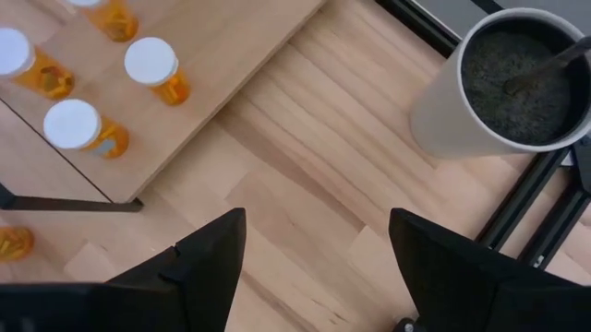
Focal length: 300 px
- The location of the white cap at pixel (150, 58): how do I move the white plant pot at pixel (452, 134) there, using the camera's left/right, up/down and forward/back?
- Left 29.2 cm, up 6.6 cm and back 3.0 cm.
- Direction check: does moving the white plant pot at pixel (452, 134) to the orange medicine bottle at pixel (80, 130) mean going left or right in the image?
- Left.
- Is the orange medicine bottle down or up from the white cap at pixel (150, 58), going by the image?
- Down.
